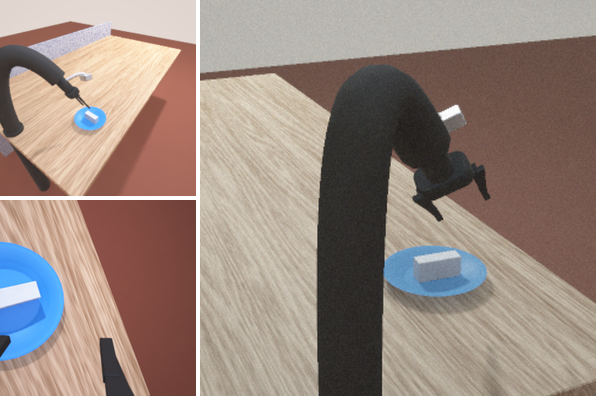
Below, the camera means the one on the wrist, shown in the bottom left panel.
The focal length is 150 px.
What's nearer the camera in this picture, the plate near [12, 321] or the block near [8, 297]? the block
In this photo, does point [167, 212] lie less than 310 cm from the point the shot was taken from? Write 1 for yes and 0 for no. 1
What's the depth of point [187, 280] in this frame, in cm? 179.3 cm
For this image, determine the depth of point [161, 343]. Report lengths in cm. 146.1 cm
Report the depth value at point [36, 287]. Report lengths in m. 0.204 m
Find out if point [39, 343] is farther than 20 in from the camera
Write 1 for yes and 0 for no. 0
